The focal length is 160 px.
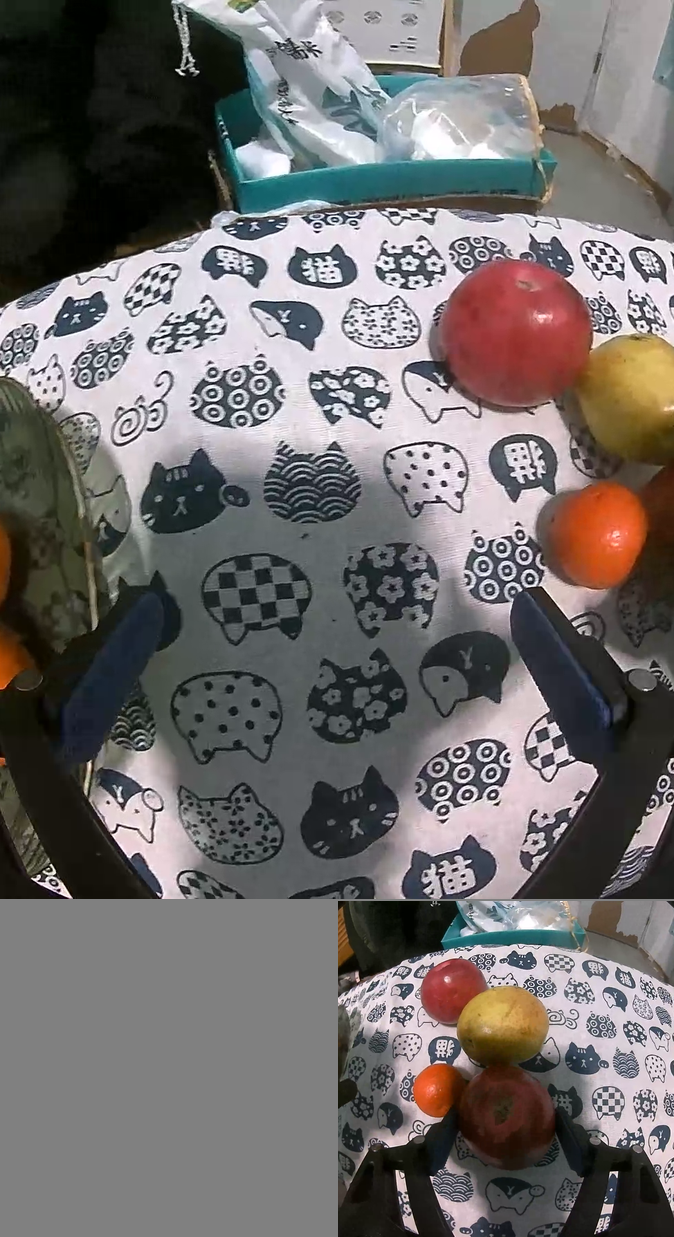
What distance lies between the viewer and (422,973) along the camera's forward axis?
0.194m

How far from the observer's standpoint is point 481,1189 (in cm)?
11.0

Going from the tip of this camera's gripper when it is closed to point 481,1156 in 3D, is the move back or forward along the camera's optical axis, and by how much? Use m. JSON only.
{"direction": "back", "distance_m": 0.040}

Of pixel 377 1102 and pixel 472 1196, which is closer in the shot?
pixel 472 1196

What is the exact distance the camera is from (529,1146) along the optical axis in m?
0.083

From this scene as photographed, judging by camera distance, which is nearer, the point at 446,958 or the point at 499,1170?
the point at 499,1170

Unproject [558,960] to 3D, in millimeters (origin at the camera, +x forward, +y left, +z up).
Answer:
(170, -72, 147)

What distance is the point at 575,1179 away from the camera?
0.105 m

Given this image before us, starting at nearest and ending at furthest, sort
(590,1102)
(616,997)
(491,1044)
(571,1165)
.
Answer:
(571,1165) → (491,1044) → (590,1102) → (616,997)

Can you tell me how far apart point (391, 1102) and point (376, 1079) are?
0.130ft

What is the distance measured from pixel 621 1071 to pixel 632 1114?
47 mm

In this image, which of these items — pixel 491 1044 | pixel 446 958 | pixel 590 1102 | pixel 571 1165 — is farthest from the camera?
pixel 446 958

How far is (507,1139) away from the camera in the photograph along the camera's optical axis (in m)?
0.081

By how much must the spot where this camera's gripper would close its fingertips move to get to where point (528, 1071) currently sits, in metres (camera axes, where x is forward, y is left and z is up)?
(0.018, -0.019, 0.034)

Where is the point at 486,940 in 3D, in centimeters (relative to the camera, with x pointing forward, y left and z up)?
(27.7, 4.4, 29.4)

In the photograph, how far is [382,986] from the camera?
19.4cm

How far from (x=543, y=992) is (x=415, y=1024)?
0.160 meters

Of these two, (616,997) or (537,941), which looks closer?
(616,997)

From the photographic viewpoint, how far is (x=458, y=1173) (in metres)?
0.117

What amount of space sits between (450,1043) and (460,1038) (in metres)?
0.061

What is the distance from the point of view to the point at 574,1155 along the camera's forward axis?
0.229 ft

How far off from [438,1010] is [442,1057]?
0.166ft

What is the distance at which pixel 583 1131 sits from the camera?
0.080 meters

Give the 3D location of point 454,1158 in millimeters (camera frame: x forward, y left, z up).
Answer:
(124, 47, -82)

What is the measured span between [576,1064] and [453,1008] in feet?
0.417

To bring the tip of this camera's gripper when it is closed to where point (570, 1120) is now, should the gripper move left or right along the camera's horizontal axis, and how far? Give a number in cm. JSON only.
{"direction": "right", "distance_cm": 3.9}

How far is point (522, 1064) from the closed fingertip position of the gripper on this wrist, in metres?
0.048
